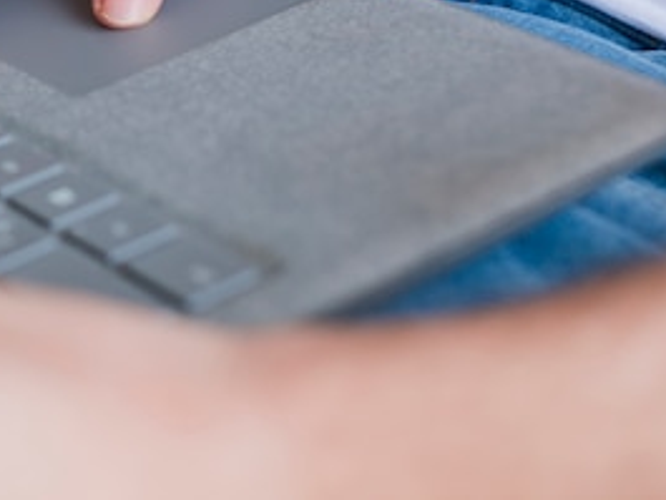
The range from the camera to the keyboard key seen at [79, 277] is 57.4 centimetres.
